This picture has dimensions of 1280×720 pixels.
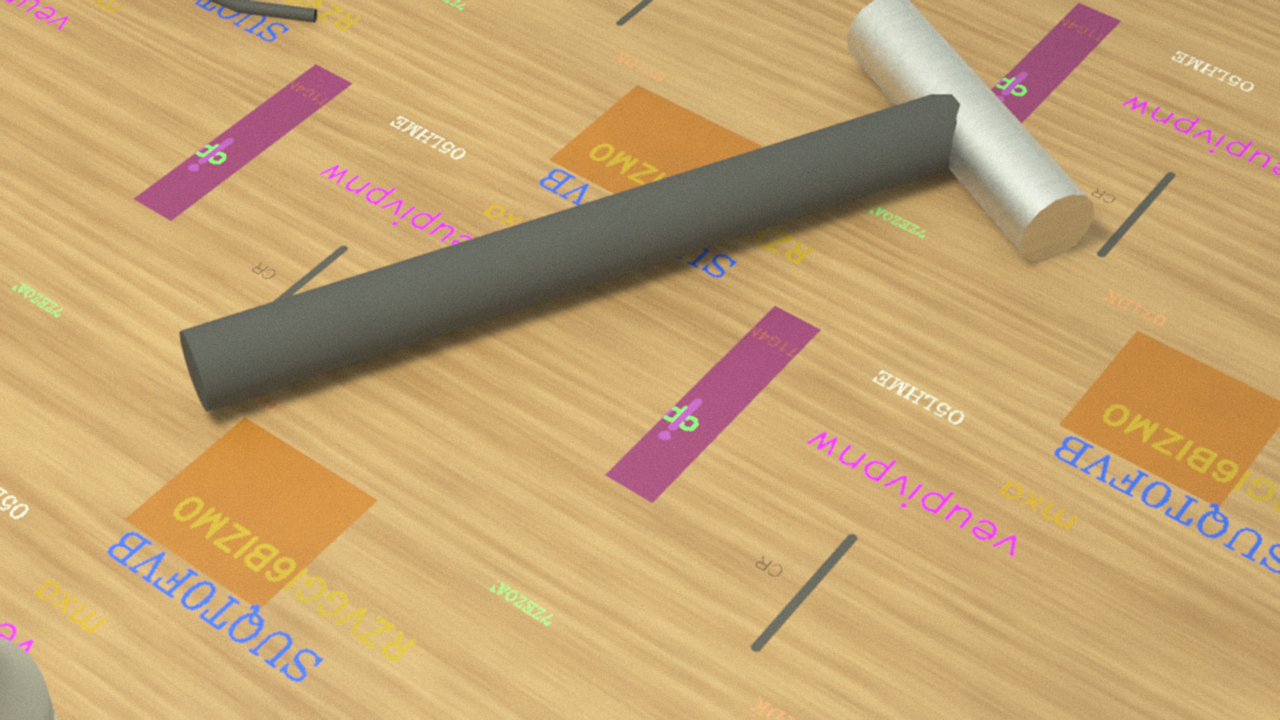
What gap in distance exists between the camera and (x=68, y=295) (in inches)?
26.70

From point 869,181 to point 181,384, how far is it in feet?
0.731

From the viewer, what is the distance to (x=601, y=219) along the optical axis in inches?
26.28

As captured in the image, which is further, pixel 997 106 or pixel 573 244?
pixel 997 106

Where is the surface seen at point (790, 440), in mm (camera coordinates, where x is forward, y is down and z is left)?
(641, 23, -44)

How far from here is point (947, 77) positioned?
28.10 inches

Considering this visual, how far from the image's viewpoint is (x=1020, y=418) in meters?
0.648

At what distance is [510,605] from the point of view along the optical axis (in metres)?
0.599

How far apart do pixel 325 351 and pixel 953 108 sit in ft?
0.712

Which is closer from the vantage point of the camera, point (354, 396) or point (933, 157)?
point (354, 396)

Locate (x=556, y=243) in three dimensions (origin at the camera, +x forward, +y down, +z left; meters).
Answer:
(0.662, -0.035, 0.025)

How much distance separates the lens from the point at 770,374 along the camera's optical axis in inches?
25.94

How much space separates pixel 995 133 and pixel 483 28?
0.189 meters

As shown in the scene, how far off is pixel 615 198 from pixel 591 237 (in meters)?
0.017

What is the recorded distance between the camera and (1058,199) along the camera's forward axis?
67.5 cm

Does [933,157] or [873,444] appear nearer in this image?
[873,444]

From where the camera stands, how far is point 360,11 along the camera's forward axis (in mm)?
776
